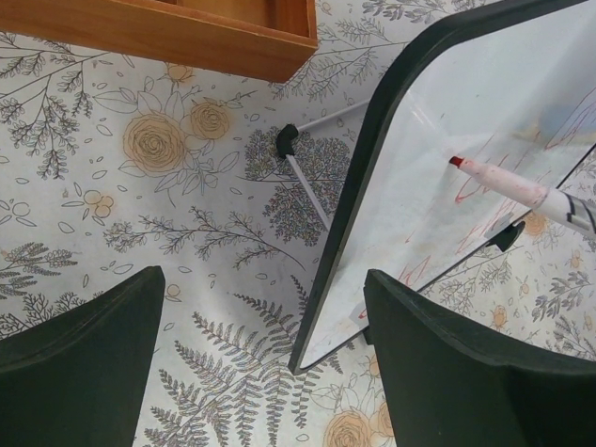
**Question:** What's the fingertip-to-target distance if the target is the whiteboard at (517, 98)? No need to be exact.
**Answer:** 0.11 m

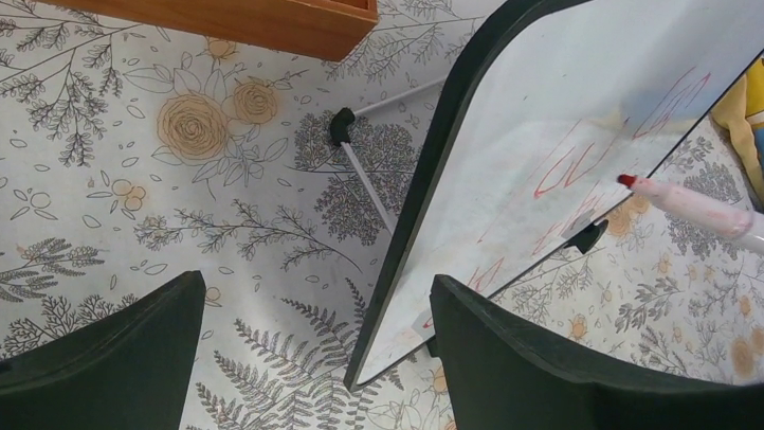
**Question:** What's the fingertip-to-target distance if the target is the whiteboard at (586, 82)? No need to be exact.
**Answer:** 0.10 m

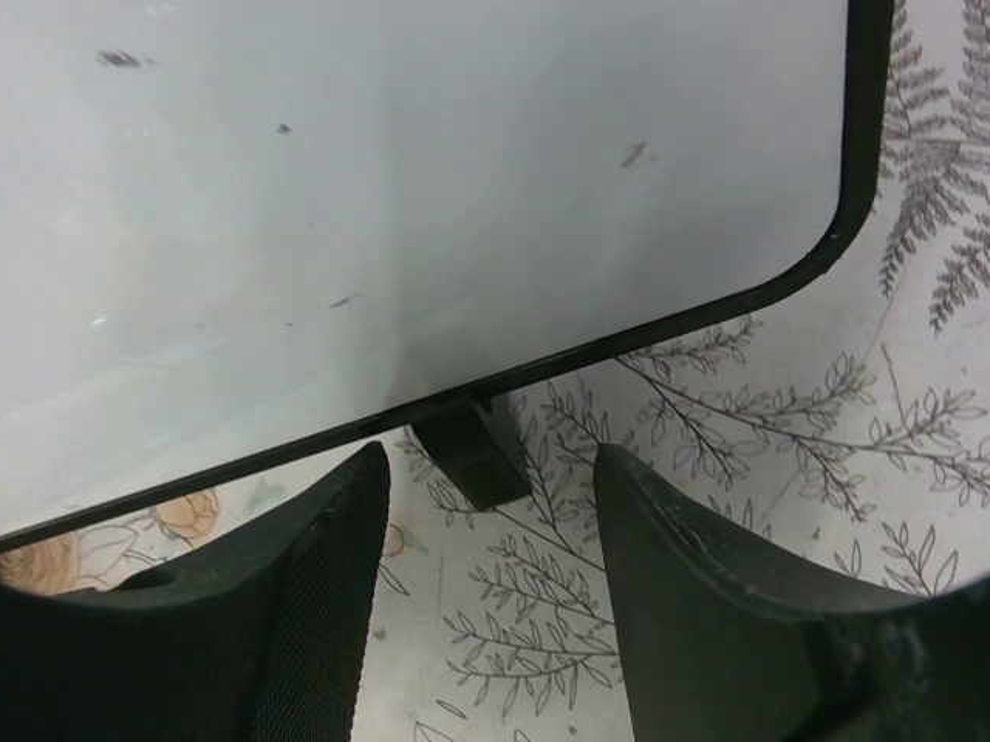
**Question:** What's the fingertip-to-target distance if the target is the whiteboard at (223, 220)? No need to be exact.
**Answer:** 0.08 m

